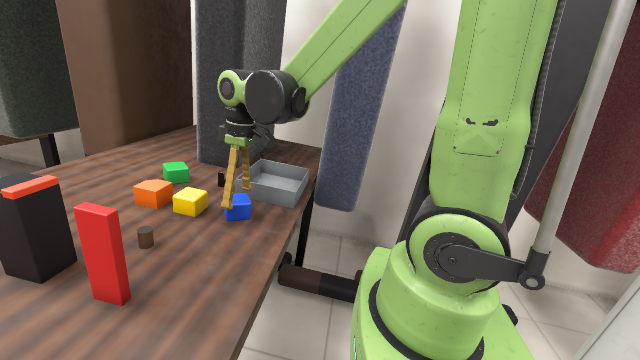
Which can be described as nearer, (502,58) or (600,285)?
(502,58)

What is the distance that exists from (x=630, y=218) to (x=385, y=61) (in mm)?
888

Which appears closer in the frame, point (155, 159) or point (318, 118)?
point (155, 159)

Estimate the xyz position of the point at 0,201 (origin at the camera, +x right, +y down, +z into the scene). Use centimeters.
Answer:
(-43.9, 3.0, 36.2)

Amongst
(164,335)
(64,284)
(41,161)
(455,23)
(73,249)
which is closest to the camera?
(164,335)

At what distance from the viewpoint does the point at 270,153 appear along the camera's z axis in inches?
46.18

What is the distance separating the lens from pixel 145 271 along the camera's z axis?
0.474 metres

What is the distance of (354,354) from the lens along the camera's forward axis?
45.8 cm

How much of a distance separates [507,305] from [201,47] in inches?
78.03

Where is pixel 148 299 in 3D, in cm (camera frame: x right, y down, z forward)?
(-27.6, 19.3, 42.5)

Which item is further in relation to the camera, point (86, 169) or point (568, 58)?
point (86, 169)

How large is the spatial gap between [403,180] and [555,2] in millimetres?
1561

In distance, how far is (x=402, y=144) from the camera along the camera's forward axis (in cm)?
171.2

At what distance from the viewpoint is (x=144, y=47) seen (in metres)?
0.980

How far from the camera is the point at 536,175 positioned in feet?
2.578

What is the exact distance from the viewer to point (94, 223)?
35.0 cm

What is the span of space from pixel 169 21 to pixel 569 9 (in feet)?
4.294

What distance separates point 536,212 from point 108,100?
5.759ft

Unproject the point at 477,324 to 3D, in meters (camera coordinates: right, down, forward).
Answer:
(0.227, 0.208, 0.380)

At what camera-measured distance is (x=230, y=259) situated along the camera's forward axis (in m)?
0.537

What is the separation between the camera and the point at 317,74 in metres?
0.481

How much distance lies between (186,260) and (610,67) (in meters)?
0.640

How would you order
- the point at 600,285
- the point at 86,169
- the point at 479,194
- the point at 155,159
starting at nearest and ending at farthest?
1. the point at 479,194
2. the point at 86,169
3. the point at 155,159
4. the point at 600,285
